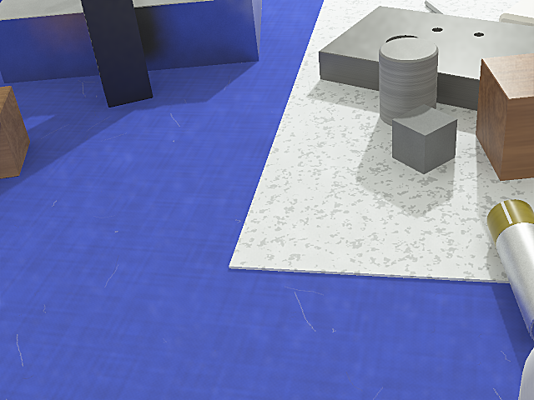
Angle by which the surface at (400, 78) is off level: 90°
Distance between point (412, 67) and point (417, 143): 2.0 inches
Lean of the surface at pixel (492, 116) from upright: 0°
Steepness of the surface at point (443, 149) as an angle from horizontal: 90°
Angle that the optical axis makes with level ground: 35°
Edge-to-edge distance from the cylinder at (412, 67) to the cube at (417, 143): 0.6 inches
